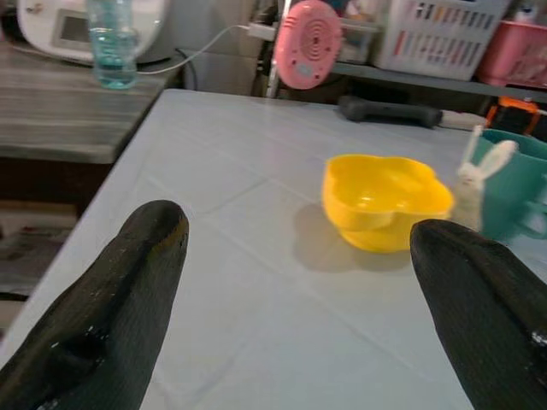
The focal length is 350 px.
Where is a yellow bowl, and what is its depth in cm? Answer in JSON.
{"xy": [377, 196], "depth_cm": 34.4}
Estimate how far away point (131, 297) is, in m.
0.063
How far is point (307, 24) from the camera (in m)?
0.608
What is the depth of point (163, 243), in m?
0.079
